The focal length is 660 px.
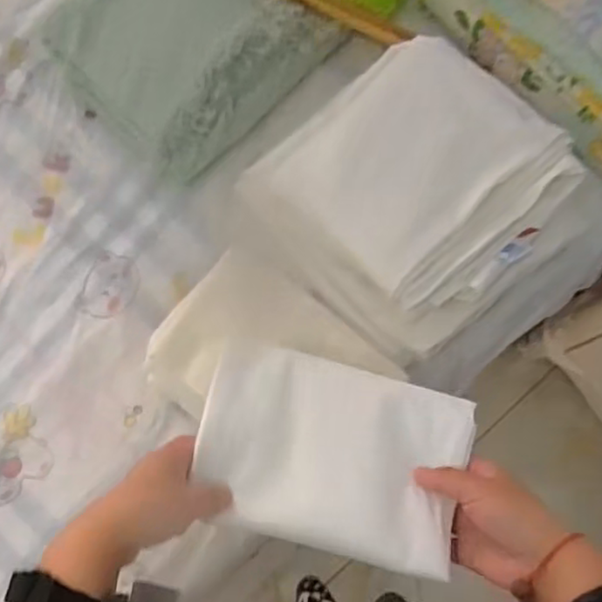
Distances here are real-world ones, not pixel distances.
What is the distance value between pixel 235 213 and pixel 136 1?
0.947 ft

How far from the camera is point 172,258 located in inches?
33.51

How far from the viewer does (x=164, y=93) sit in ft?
2.775

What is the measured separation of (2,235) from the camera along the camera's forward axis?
856 millimetres

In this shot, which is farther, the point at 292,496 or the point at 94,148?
the point at 94,148

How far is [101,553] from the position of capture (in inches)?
15.87

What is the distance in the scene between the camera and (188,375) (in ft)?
2.308

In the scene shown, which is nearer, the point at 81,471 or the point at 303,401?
the point at 303,401

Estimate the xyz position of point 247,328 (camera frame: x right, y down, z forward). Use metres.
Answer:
(-0.059, 0.031, 0.699)

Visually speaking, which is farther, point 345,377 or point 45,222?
point 45,222

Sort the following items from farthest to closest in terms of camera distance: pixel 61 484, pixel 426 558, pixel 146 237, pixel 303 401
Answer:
pixel 146 237
pixel 61 484
pixel 303 401
pixel 426 558

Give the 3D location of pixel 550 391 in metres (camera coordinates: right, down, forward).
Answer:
(0.462, 0.177, 1.300)

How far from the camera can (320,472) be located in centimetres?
50.8

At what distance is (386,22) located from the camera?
90.3 cm

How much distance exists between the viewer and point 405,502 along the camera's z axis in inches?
19.60

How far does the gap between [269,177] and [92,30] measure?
310 millimetres

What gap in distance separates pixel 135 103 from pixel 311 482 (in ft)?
1.867

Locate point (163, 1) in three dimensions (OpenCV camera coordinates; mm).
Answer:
(-177, -370, 863)

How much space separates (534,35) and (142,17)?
467 millimetres

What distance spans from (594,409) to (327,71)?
78.4cm

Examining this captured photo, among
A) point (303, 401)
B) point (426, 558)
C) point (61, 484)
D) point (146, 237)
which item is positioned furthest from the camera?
point (146, 237)

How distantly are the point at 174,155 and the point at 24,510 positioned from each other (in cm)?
48.0

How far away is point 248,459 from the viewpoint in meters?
0.503
